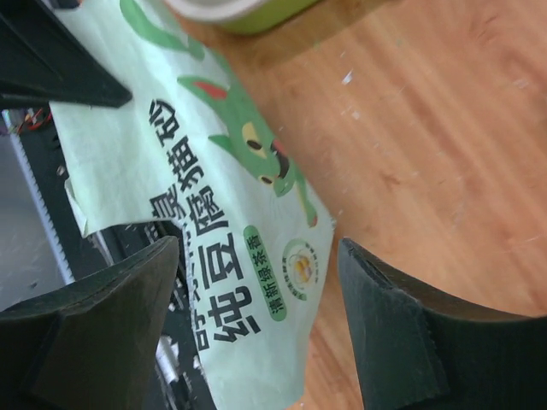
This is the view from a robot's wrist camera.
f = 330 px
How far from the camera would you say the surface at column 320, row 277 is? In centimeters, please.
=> 23.1 cm
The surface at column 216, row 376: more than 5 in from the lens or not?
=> yes
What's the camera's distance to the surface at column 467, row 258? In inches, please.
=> 11.8 in
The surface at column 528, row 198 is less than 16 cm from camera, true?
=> no
